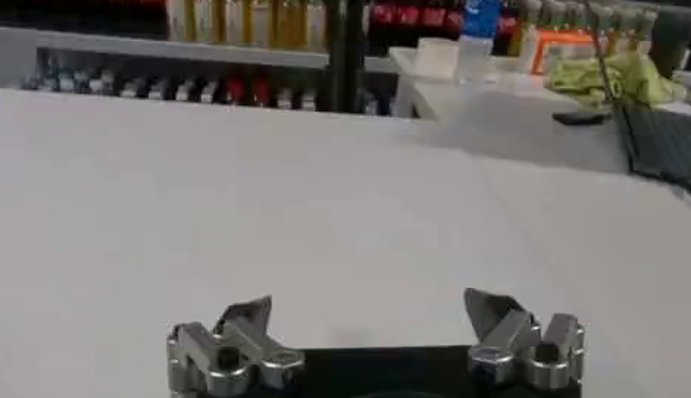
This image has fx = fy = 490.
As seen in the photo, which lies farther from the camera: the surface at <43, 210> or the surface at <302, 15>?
the surface at <302, 15>
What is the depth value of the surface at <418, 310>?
32.5 cm
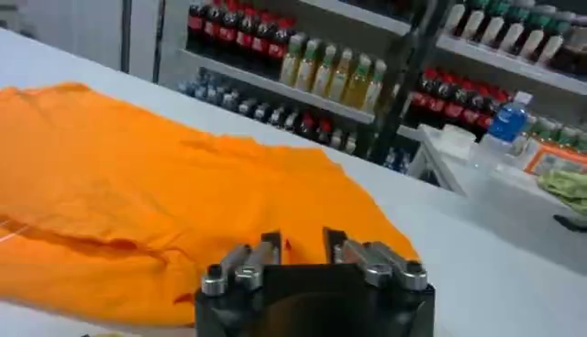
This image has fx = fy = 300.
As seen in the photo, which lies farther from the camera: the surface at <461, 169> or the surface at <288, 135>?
the surface at <461, 169>
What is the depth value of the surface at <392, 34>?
141.4 cm
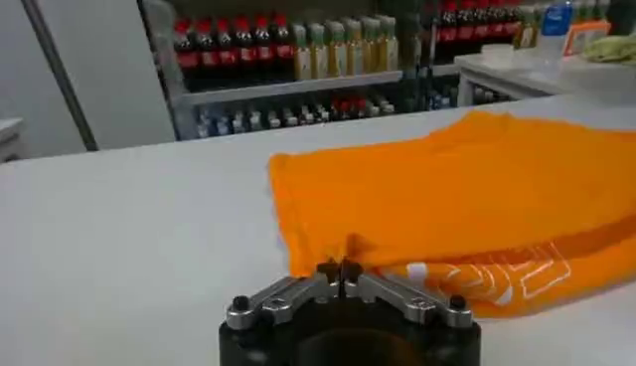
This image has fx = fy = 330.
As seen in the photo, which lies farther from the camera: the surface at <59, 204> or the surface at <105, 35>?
the surface at <105, 35>
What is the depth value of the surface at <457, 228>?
34.3 cm
